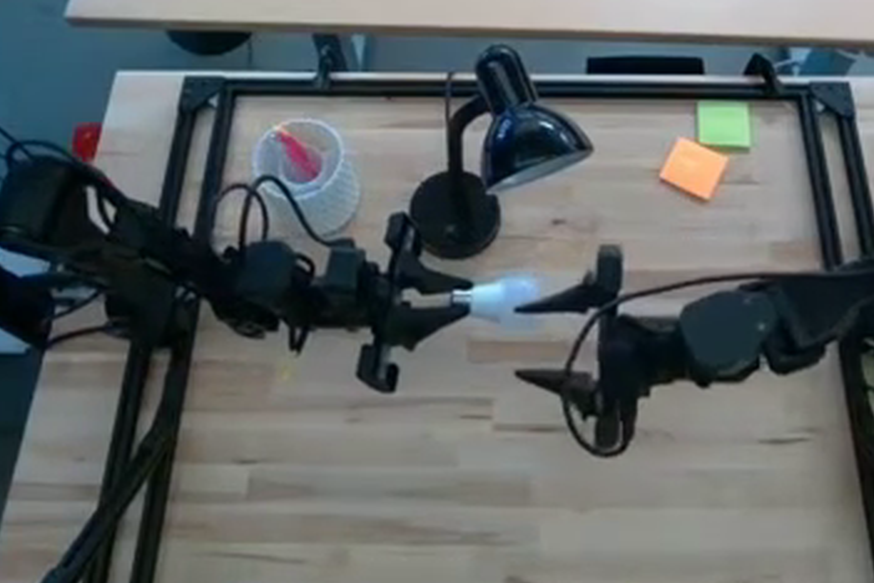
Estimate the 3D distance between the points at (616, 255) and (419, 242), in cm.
26.3
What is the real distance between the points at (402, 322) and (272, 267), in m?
0.134
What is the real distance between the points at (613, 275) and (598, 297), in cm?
2.7
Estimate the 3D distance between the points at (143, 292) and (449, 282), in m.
0.365
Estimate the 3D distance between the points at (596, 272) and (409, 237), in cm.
24.0
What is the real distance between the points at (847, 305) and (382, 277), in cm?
44.1
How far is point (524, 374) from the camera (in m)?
0.738
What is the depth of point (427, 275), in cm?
80.0
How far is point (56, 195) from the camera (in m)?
0.687
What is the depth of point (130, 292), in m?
0.865
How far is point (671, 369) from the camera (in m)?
0.689
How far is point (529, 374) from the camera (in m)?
0.737
